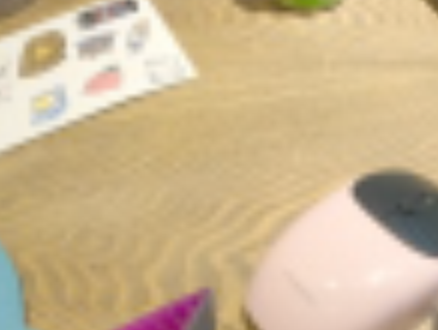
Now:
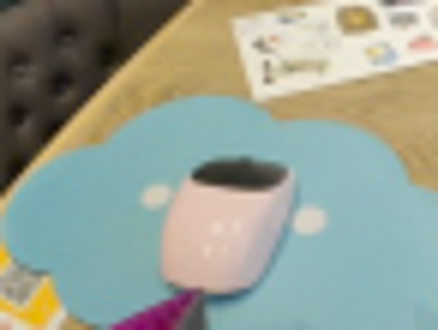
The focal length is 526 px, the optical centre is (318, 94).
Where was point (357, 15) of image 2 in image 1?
[45, 46]
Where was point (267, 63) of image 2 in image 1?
out of view
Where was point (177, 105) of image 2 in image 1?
out of view
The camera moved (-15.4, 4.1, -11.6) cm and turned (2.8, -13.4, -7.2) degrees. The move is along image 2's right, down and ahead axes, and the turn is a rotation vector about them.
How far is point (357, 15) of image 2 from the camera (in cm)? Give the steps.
Same point in image 1: (45, 46)
Lens distortion: too large to triangulate
Depth by eye ≈ 52.5 cm
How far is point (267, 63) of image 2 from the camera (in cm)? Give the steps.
Same point in image 1: out of view, so can't triangulate
Depth by eye ≈ 46.6 cm
